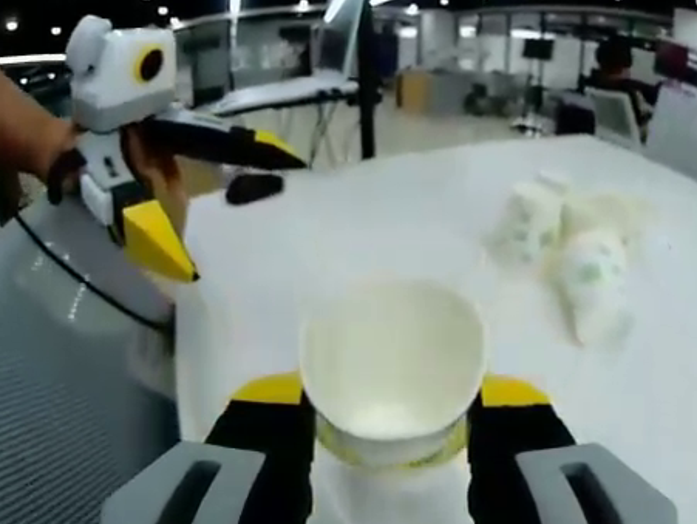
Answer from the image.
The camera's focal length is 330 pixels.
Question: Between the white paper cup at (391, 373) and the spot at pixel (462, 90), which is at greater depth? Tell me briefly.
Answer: Farther: the spot at pixel (462, 90)

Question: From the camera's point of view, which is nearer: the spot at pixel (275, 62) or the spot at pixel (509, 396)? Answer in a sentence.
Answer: The spot at pixel (509, 396) is the nearer one.

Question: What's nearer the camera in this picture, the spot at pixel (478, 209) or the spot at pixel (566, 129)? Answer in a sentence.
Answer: The closer one is the spot at pixel (478, 209).

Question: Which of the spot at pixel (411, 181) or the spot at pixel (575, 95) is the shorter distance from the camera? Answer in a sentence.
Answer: The spot at pixel (411, 181) is in front.

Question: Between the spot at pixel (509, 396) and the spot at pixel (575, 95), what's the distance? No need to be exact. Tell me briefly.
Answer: Best guess: 16 feet.

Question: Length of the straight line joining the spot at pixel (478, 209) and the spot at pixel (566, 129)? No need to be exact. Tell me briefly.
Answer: Just about 14 feet.

